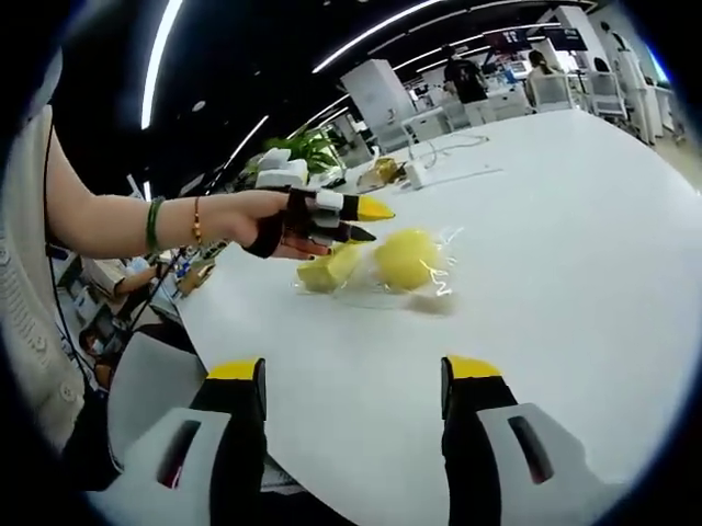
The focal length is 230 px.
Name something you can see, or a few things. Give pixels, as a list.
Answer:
- green bangle (150,227)
- thin bracelet (196,219)

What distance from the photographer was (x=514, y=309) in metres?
0.169

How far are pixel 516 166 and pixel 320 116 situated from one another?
5740 millimetres

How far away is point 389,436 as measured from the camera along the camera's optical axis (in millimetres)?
141

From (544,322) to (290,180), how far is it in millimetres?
326

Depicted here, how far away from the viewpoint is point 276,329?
0.352 metres

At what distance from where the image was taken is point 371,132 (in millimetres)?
4824

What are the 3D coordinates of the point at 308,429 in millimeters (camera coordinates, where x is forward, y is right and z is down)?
(178, -42, 165)

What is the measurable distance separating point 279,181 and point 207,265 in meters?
1.370

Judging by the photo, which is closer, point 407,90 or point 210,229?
point 210,229

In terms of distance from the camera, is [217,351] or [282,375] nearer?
[282,375]

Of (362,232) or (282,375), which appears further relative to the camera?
(362,232)

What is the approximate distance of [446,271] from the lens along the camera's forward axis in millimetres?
245

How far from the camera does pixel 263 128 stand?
4691 millimetres

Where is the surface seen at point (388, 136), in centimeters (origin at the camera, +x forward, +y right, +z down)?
(318.0, 56.3, -190.5)

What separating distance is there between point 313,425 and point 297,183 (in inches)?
11.38

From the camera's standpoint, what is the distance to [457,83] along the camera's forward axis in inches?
73.61

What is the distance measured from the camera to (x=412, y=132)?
278.9 cm
